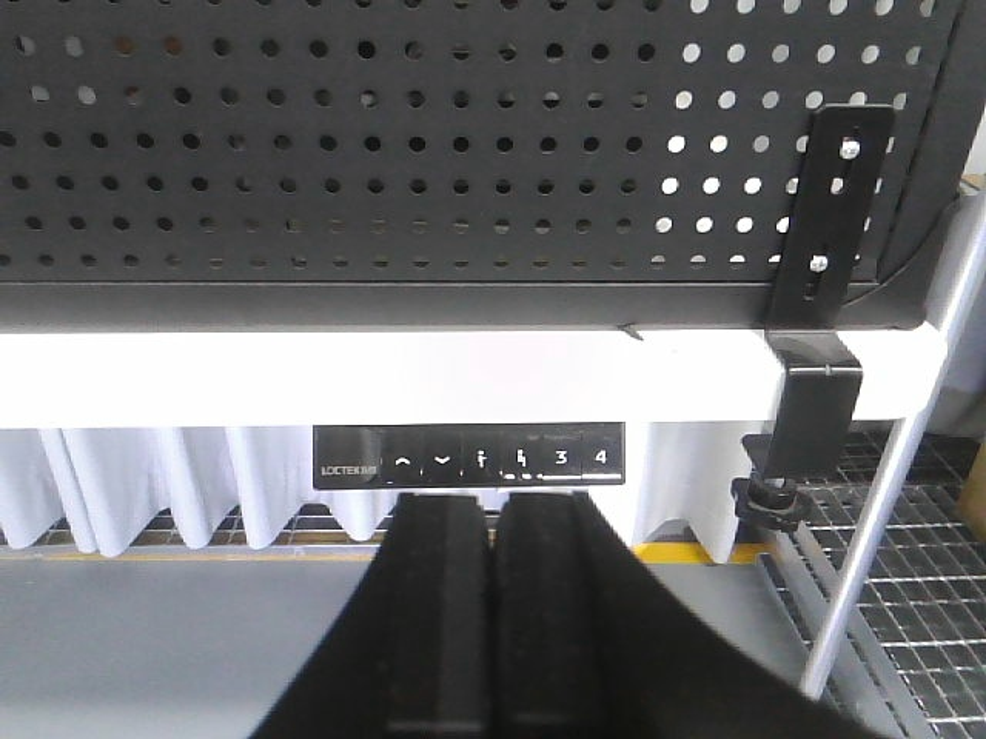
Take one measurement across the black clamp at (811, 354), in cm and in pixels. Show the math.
True span ≈ 18.6 cm
Opposite edges: (778, 528), (860, 106)
Span in pixels = √((860 - 778)² + (528 - 106)²) = 430 px
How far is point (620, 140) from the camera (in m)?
0.291
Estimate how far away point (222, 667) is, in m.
1.125
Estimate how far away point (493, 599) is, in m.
0.086
